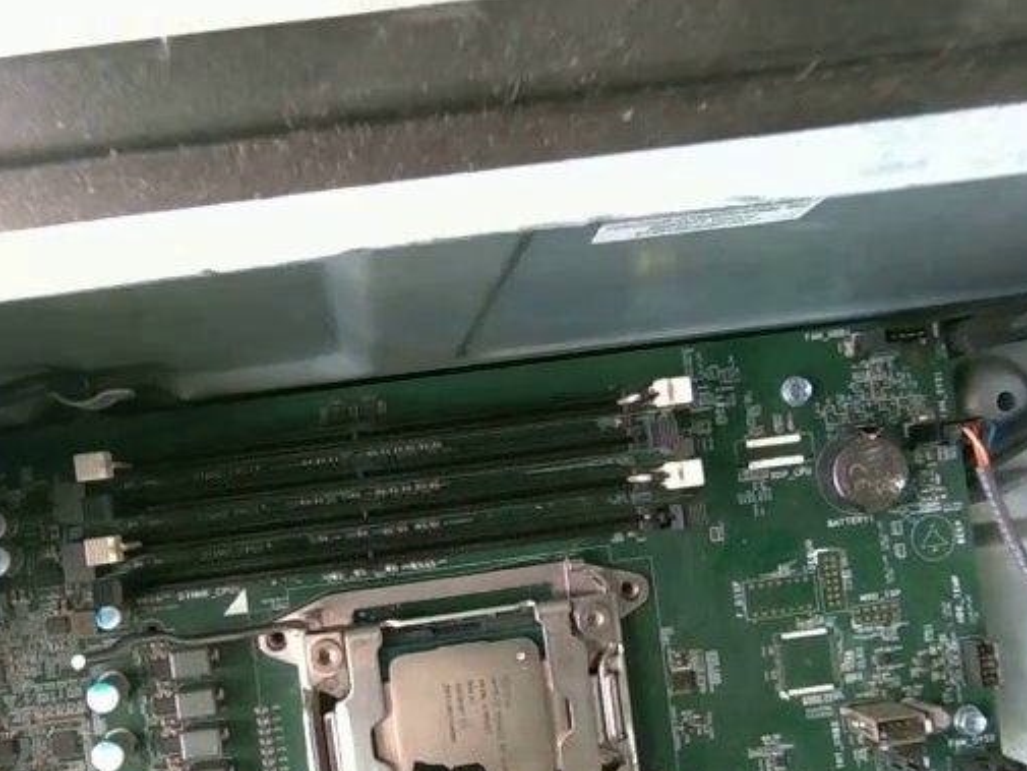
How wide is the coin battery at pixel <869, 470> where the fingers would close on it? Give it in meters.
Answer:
The coin battery at pixel <869, 470>: about 0.023 m.
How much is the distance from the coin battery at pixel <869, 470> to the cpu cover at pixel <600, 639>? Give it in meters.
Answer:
0.084 m
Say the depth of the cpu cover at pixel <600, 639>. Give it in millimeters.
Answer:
About 208 mm from the camera.
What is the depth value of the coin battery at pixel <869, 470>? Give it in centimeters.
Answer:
Looks like 20.9 cm.
